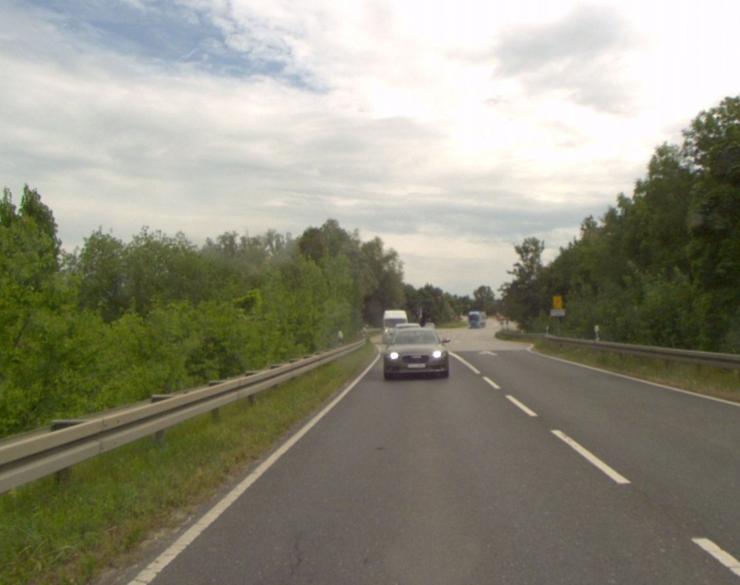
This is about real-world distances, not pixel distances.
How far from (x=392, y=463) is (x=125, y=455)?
10.1 feet

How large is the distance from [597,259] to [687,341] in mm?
27464

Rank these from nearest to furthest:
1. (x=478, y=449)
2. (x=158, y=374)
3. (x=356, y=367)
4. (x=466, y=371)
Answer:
(x=478, y=449), (x=158, y=374), (x=466, y=371), (x=356, y=367)

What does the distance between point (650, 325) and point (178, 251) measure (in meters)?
18.6

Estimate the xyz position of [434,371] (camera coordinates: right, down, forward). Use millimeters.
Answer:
(1970, 2364, 18085)

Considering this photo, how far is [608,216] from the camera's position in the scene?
171ft

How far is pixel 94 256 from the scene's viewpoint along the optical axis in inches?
998

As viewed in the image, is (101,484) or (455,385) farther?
(455,385)

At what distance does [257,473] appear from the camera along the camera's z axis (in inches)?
282

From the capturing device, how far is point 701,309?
1770 cm

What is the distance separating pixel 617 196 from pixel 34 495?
4712cm

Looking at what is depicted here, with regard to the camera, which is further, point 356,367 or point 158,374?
point 356,367

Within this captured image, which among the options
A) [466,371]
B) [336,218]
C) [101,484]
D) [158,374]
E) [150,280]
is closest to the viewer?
[101,484]

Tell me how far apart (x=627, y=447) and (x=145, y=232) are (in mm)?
22782

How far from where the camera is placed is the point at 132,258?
25.1m

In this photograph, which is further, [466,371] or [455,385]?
[466,371]

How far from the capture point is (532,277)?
67616 millimetres

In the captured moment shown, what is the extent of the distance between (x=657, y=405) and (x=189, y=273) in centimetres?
2109

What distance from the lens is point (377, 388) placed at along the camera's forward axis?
1617cm

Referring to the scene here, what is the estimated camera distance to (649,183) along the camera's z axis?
103ft

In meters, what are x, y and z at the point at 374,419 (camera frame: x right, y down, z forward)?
(0.12, 2.28, 11.00)

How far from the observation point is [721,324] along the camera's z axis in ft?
55.7

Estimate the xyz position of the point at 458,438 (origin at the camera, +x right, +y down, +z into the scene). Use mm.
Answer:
(1323, 2139, 8910)
